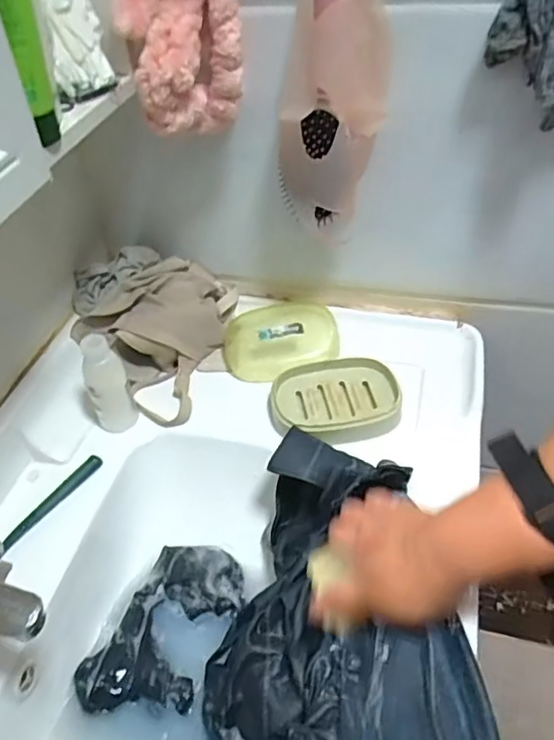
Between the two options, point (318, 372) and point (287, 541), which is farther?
point (318, 372)

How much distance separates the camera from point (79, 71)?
0.464 meters

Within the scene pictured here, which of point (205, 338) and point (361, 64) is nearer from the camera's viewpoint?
point (361, 64)

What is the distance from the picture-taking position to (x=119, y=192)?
2.254 ft

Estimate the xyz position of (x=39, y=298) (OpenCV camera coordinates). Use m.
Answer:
(-0.273, -0.082, 0.658)

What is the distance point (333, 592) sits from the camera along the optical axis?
0.481 meters

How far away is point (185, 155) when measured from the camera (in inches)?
25.78

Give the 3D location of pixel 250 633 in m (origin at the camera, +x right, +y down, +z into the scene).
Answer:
(-0.024, 0.230, 0.508)

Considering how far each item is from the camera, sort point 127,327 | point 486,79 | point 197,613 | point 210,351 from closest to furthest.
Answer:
point 486,79 → point 197,613 → point 127,327 → point 210,351

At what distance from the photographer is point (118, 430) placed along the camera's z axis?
2.027 feet

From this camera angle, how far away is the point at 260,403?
635 mm

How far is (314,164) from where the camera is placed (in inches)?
20.98

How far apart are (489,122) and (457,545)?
1.207 ft

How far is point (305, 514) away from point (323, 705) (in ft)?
0.550

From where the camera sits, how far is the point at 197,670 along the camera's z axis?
0.524 metres

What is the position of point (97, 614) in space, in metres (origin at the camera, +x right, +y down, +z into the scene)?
(-0.173, 0.236, 0.557)

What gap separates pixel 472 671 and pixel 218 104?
504mm

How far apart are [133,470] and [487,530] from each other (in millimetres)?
357

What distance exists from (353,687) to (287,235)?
49.9 cm

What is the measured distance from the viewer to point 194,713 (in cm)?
50.3

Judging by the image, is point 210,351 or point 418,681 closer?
point 418,681

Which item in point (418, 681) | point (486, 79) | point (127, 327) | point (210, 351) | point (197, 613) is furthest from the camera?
point (210, 351)

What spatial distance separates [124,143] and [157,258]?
0.131m
